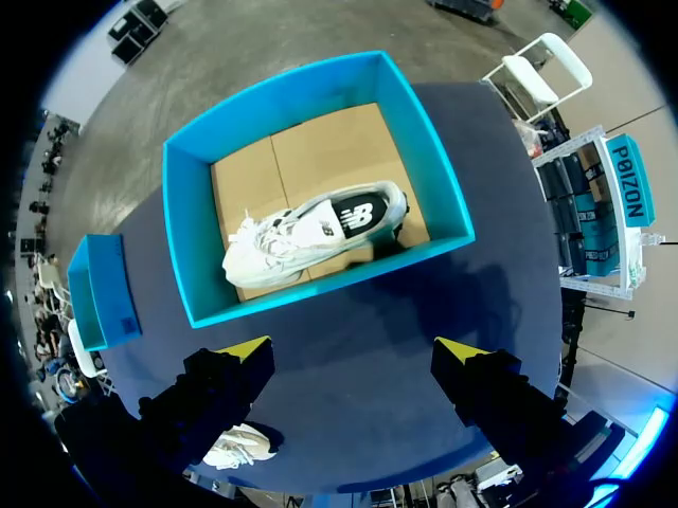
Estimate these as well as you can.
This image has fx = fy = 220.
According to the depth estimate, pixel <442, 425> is 371 mm from the camera.
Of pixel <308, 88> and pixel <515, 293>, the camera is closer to pixel <308, 88>.
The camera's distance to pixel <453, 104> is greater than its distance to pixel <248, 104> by 103 mm.
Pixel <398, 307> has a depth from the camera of 365 mm.
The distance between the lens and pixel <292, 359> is 372 mm.
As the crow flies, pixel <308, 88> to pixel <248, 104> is 96 mm.
